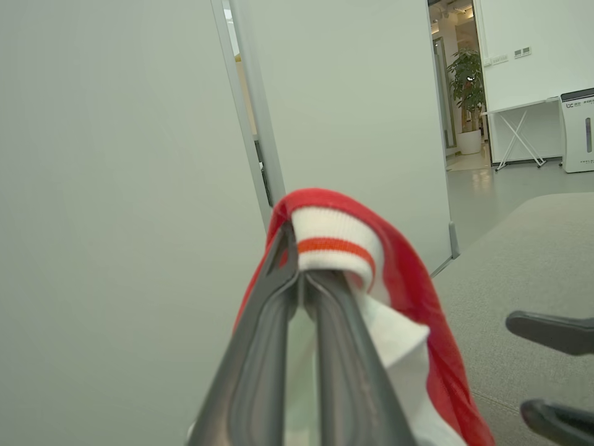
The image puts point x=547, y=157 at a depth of 326.2 centimetres.
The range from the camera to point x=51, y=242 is 46.0 centimetres.
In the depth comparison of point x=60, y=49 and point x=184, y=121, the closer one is point x=60, y=49.
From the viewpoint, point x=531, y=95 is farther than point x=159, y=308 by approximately 254.3 centimetres.
